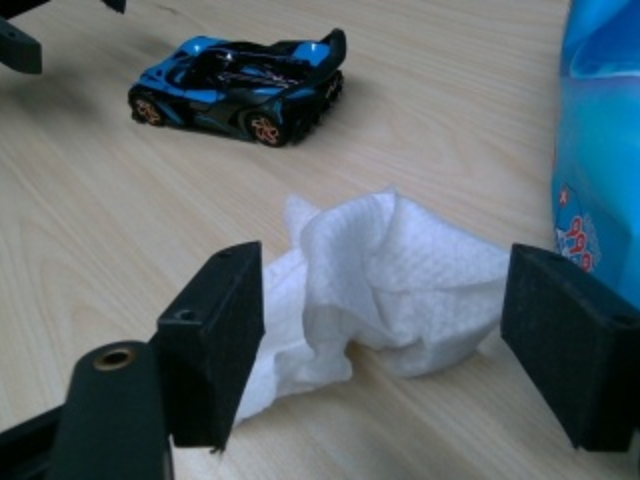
The longest side of the car is approximately 13.2 cm.
The image puts the wipe near (387,281) at a depth of 12.1 cm.
